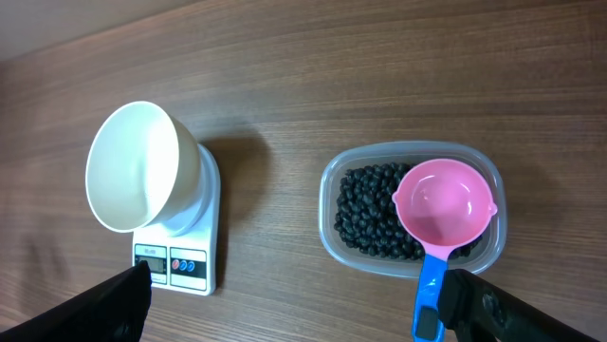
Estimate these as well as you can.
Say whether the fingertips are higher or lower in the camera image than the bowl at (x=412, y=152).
lower
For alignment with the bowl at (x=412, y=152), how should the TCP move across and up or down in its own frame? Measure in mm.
103 mm to the right and 33 mm down
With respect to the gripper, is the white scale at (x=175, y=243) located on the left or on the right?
left
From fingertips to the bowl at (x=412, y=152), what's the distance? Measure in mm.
224 mm
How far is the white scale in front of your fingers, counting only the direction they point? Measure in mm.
282 mm
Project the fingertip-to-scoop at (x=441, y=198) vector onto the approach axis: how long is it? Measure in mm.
172 mm
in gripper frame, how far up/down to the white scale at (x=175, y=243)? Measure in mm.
206 mm down
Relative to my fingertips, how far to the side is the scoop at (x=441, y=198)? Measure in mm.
127 mm to the right
